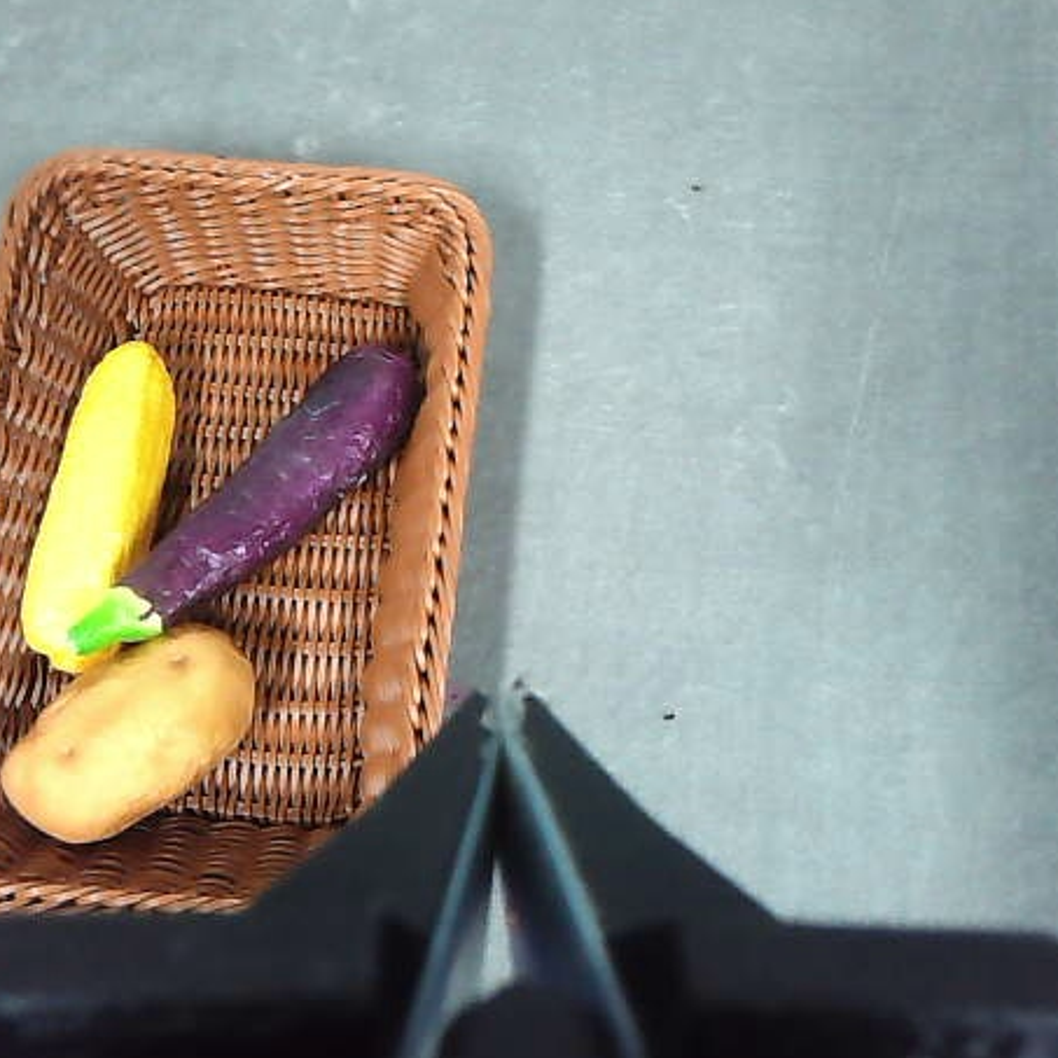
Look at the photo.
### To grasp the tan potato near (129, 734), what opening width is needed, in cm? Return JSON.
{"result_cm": 5.5}

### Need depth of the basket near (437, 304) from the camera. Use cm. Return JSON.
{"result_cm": 42.9}

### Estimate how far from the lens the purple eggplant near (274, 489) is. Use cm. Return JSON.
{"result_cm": 39.5}

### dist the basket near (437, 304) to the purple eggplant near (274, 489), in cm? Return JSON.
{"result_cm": 10.2}

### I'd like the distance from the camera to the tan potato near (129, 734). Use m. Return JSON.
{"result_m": 0.362}

